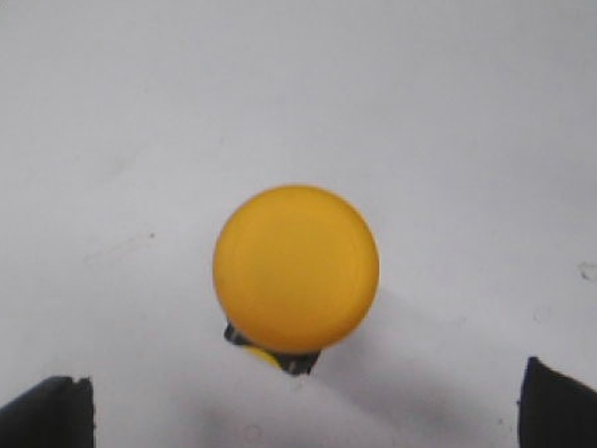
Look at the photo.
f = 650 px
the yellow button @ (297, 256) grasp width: 4 cm
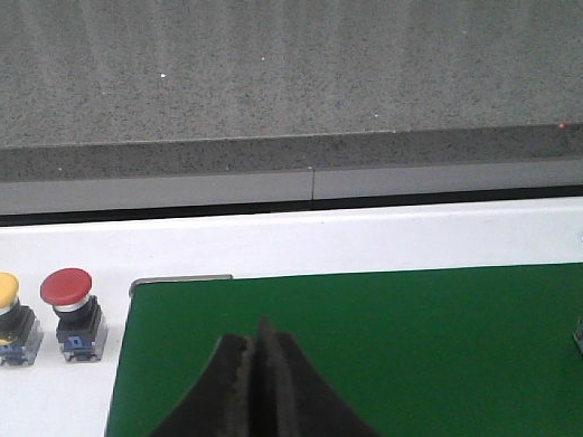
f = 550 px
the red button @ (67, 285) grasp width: 4 cm
